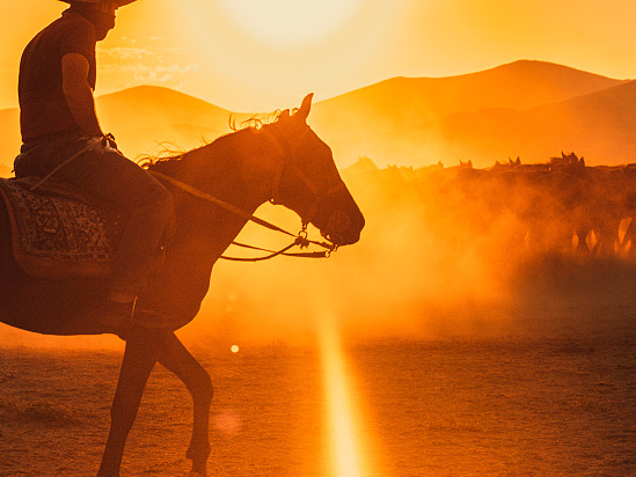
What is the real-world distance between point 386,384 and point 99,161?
604cm

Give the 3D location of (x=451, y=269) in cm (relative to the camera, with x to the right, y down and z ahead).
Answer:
(383, 89, 2739)

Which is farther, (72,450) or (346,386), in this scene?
(346,386)

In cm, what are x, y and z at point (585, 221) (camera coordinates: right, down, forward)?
(802, -50, 2889)

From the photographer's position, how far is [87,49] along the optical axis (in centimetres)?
605

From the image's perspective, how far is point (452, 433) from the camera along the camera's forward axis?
28.8 feet

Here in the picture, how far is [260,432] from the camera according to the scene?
342 inches

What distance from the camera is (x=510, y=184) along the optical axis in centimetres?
3034

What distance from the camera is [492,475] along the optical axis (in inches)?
289

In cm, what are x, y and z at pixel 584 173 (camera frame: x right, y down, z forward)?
(823, -203, 2978)

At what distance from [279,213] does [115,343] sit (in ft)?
64.2

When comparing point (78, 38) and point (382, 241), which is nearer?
point (78, 38)

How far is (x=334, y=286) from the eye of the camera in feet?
77.1

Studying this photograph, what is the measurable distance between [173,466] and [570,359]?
23.3 ft

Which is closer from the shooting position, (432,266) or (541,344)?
(541,344)

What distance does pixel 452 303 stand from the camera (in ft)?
65.6

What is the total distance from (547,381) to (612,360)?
6.21ft

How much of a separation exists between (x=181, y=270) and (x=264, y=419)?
314cm

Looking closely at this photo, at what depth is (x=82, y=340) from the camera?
14.7 m

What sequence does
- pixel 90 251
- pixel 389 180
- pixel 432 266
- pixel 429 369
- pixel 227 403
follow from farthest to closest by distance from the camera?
pixel 389 180 > pixel 432 266 > pixel 429 369 > pixel 227 403 > pixel 90 251

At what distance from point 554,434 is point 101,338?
8.78 m

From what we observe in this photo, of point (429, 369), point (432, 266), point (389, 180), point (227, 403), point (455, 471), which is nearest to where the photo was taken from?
point (455, 471)

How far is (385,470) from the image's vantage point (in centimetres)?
748
